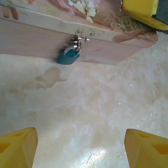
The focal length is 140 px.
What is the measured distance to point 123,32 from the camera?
0.549 feet

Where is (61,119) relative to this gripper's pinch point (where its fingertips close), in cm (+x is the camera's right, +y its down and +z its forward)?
(-2.8, 1.3, 9.3)

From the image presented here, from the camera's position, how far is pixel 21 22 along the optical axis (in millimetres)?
118

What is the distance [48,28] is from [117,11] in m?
0.097

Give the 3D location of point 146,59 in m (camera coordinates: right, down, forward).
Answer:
(0.145, -0.057, 0.325)

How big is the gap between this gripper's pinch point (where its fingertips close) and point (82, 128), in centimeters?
10.8

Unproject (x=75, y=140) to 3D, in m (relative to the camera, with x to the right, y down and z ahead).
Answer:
(-0.011, 0.077, 0.187)

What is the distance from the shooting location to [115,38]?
0.169 meters

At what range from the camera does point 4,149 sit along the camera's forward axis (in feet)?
0.234

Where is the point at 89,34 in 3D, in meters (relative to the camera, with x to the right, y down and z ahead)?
(0.005, -0.054, 0.150)

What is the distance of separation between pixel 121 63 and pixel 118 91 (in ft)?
0.202

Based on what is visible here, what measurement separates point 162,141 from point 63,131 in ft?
0.438

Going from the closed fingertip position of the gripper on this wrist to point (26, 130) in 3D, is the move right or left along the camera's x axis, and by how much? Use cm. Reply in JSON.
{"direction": "left", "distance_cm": 3.4}

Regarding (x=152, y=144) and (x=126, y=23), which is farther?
(x=126, y=23)

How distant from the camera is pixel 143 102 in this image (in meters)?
0.277

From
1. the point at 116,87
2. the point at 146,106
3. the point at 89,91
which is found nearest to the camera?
the point at 89,91

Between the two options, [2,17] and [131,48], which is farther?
[131,48]

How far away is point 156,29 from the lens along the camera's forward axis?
18.3 centimetres

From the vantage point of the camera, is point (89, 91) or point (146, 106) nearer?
point (89, 91)

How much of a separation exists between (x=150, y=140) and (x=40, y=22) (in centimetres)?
12.3

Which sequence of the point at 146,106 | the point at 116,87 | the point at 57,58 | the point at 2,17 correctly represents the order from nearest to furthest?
1. the point at 2,17
2. the point at 57,58
3. the point at 116,87
4. the point at 146,106

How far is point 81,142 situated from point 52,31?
0.485 feet

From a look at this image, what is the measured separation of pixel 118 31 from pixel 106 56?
0.057 m

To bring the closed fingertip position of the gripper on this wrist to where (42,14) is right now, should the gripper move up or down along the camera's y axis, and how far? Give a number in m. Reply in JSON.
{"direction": "up", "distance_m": 0.096}

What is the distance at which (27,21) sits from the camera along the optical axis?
119mm

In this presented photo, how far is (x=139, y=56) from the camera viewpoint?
31.5cm

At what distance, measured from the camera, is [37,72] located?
18.9cm
